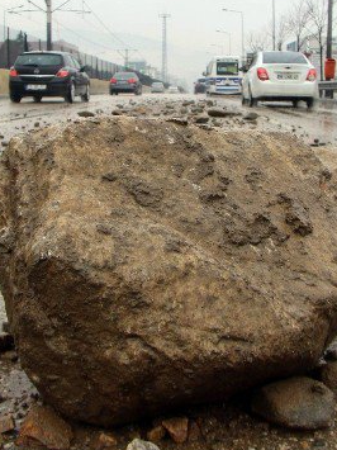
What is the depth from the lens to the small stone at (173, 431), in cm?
157.0
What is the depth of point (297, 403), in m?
1.642
